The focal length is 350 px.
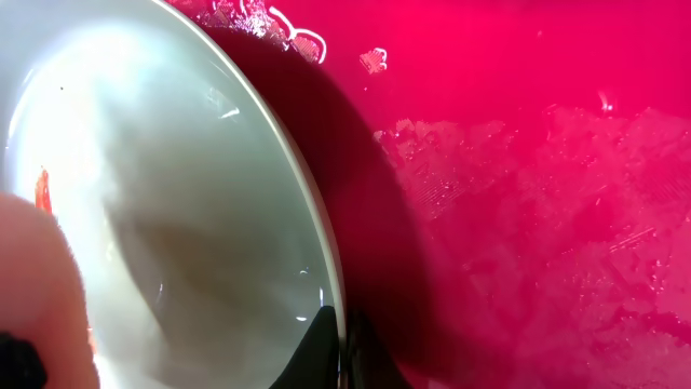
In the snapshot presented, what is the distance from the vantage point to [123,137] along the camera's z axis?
11.4 centimetres

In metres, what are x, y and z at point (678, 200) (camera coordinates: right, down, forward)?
(0.063, 0.001, 0.065)

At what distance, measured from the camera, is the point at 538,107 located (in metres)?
0.07

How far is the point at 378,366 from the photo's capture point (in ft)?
0.20

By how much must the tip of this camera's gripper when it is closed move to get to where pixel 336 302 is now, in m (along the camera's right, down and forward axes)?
(-0.001, -0.007, -0.005)

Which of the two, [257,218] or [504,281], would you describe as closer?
[504,281]

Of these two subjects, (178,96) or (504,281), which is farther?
(178,96)

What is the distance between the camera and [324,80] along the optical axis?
0.09 meters

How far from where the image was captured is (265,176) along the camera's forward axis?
98 millimetres

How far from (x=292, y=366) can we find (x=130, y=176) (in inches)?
3.50

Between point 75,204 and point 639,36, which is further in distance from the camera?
point 75,204

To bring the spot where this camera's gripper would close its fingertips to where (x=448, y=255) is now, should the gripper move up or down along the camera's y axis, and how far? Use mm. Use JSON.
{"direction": "up", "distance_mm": 20}

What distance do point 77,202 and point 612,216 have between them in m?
0.16

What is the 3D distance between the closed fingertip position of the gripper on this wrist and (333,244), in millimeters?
21

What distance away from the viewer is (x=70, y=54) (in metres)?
0.12

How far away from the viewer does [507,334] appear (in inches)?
3.22

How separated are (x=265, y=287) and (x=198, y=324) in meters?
0.03

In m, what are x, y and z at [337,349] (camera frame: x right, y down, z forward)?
(-0.001, 0.034, 0.077)

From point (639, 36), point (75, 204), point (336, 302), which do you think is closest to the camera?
point (639, 36)

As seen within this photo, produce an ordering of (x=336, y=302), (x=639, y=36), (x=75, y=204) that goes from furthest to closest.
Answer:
(x=75, y=204) > (x=336, y=302) > (x=639, y=36)

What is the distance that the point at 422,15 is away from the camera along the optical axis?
0.260 ft

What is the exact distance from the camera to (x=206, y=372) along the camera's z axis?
11.6cm

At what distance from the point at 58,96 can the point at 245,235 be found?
88 mm

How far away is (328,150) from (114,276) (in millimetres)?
93

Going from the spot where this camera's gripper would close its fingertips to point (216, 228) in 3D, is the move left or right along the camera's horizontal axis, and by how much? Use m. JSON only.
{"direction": "left", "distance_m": 0.038}

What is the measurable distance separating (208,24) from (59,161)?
0.08 m

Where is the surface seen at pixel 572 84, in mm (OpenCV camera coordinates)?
(46, -22, 69)
